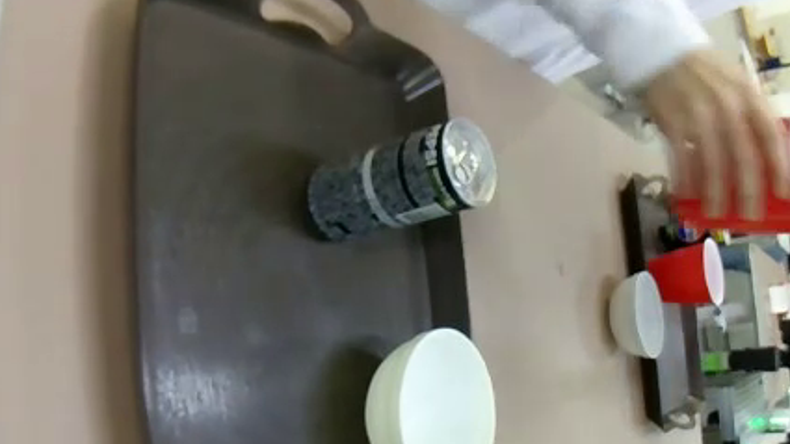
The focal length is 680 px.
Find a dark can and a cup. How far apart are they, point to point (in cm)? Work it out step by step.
Dark can: at (430, 173), depth ≈ 35.5 cm
Cup: at (686, 275), depth ≈ 99.4 cm
Gap across the image ≈ 35.3 cm
Depth gap = 99.4 - 35.5 = 63.9 cm
Distance = √(gap across the image² + depth gap²) = √(35.3² + 63.9²) = 73.0 cm
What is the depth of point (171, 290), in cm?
32.8
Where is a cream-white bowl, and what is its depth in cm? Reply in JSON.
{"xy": [430, 396], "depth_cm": 42.1}
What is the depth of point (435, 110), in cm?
53.5
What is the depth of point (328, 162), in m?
0.443
